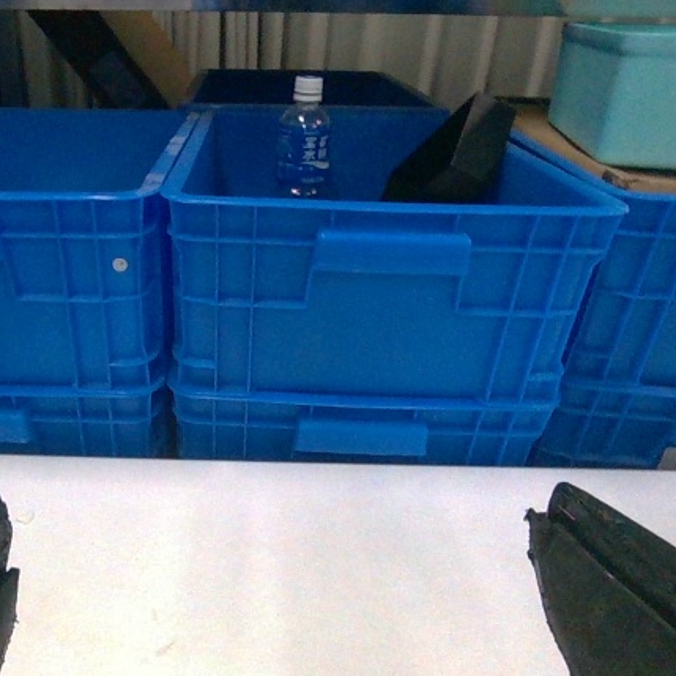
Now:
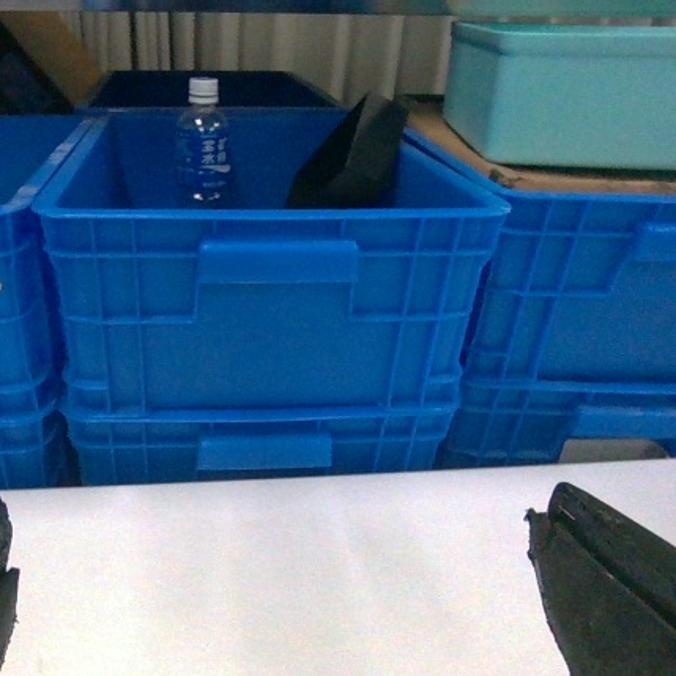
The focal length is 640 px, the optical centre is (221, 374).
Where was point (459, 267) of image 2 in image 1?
[570, 265]
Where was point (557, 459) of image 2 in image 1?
[655, 466]
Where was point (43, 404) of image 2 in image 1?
[153, 378]
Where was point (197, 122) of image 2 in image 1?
[300, 119]
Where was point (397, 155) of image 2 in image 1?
[503, 155]
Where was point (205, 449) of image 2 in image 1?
[303, 431]
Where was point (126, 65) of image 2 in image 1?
[215, 64]
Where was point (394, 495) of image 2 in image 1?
[488, 488]
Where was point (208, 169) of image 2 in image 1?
[308, 165]
